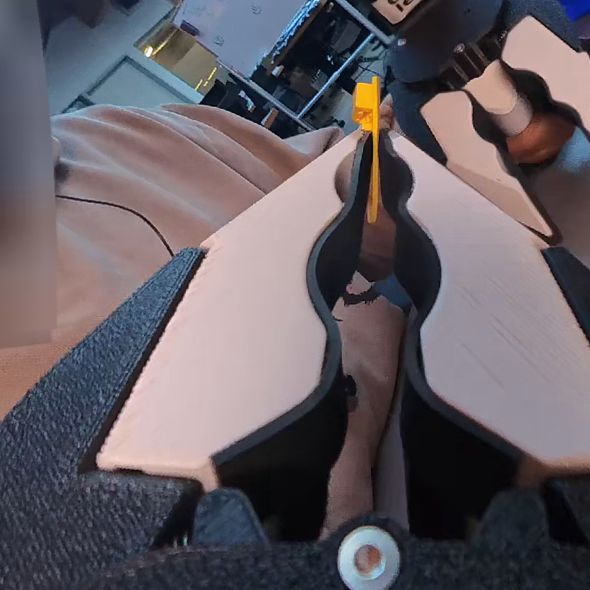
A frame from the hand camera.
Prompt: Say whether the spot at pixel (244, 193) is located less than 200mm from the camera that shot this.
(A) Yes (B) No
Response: (B)

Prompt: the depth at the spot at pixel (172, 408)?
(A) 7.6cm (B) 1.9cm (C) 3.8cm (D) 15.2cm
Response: (A)

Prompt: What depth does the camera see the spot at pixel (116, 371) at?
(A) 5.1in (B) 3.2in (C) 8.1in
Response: (B)

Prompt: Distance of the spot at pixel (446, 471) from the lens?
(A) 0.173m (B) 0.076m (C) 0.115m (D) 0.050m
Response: (B)

